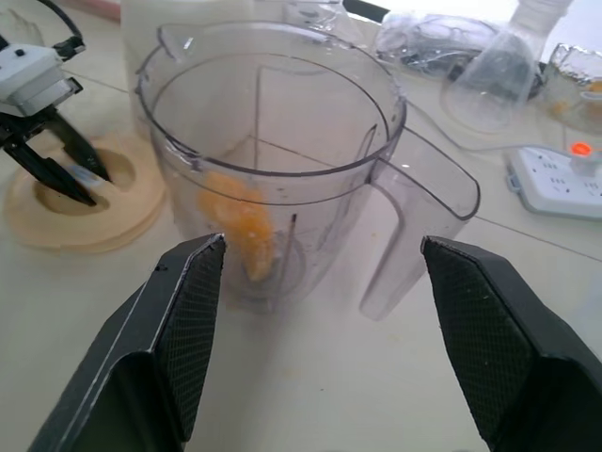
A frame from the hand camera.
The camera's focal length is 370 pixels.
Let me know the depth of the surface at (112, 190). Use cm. I'd say 31.8 centimetres.
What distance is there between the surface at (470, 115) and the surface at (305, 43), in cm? It's about 36.5 centimetres.
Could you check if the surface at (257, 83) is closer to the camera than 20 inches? Yes.
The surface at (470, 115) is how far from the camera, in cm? Roughly 49.2 centimetres from the viewpoint.
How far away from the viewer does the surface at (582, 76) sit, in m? Somewhere near 0.513 metres.
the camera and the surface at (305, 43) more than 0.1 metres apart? Yes.
